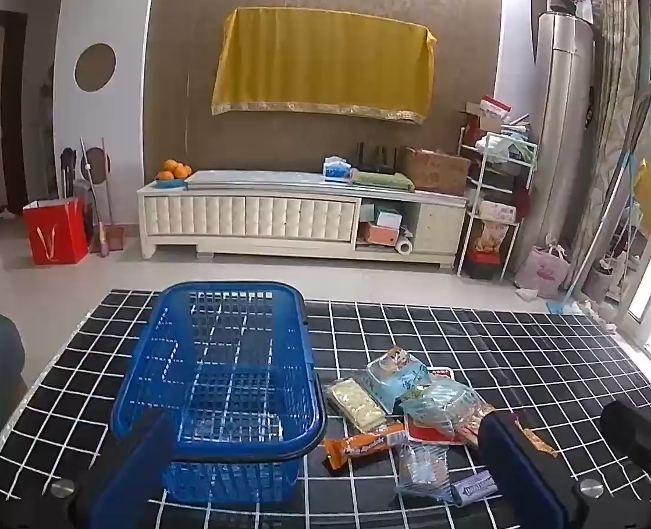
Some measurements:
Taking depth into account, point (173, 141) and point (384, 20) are 1.38 meters apart.
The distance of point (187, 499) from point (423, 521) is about 0.24 meters.
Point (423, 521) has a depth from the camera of 0.28 meters.
